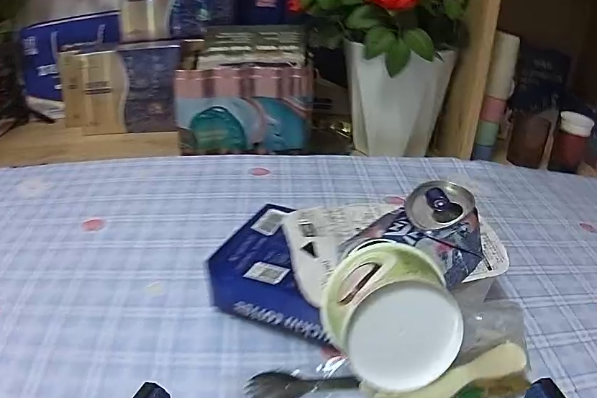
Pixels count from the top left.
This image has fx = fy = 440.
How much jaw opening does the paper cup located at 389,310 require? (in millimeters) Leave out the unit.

72

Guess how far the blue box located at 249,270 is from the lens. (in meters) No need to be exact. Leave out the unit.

0.34

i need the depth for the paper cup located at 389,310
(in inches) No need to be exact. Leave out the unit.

10

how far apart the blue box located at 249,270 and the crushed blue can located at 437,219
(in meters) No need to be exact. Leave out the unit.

0.15

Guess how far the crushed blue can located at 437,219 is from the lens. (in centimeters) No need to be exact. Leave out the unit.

33

